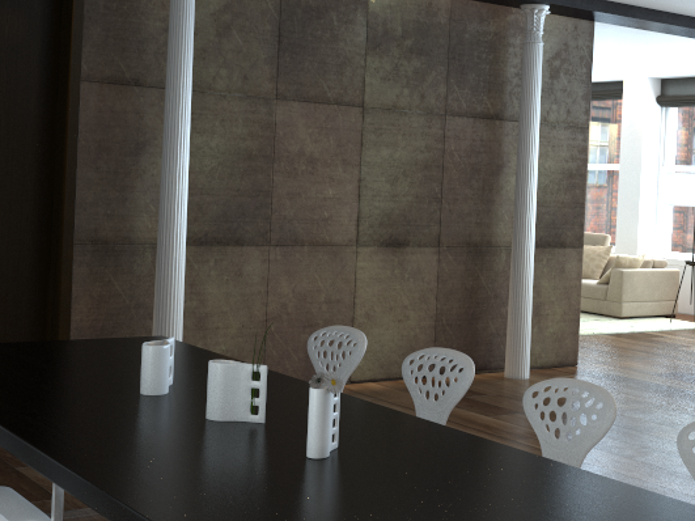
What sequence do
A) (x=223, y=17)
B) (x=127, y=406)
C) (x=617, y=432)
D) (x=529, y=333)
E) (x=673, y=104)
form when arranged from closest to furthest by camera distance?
(x=127, y=406) < (x=617, y=432) < (x=223, y=17) < (x=529, y=333) < (x=673, y=104)

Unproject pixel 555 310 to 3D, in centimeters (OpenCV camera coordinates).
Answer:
(172, 42, 954)

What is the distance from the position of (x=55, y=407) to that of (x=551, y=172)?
20.9 feet

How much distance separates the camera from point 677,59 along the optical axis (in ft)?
41.6

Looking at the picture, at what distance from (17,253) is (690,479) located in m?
4.20

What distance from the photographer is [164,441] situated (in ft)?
10.7

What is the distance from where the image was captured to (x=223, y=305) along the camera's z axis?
786 cm

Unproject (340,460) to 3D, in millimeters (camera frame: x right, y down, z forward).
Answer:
(-15, 530, 3133)

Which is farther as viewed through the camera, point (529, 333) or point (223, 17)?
point (529, 333)

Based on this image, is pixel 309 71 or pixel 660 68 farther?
pixel 660 68

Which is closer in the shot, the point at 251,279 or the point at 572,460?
the point at 572,460

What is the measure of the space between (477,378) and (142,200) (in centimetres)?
299

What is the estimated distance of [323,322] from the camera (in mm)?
8307

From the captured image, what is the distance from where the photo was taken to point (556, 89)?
935 cm

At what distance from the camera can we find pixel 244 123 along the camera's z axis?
7826 mm

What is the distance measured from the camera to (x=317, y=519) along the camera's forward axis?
2.59m

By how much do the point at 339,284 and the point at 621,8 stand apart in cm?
322

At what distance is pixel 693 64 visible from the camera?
13.1 meters

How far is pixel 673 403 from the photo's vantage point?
8158 millimetres

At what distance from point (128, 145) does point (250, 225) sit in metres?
1.02

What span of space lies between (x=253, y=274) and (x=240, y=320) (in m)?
0.32

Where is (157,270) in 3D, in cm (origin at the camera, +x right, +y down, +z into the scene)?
(-118, 6, 733)

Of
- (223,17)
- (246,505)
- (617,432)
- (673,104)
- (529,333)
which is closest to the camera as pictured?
(246,505)
